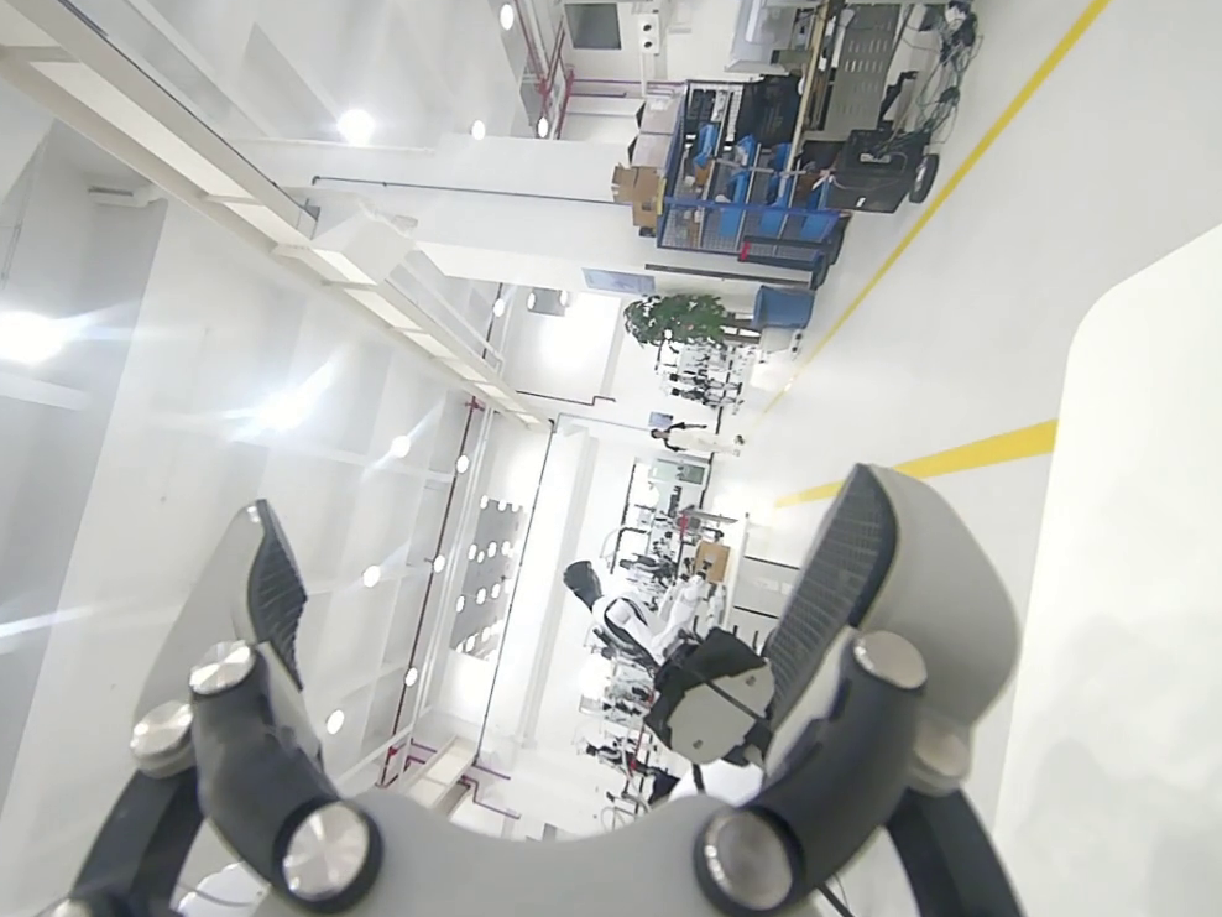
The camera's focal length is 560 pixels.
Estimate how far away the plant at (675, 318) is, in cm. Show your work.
True size ~ 105.6 cm
Edges: (625, 322), (725, 316)
Apparent size = sqrt((725 - 625)**2 + (322 - 316)**2) = 100 px
Depth = focal length * true size / apparent size = 560 * 105.6 / 100 = 591.4 cm
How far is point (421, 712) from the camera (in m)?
8.208
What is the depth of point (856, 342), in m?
3.682
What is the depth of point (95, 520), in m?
4.241
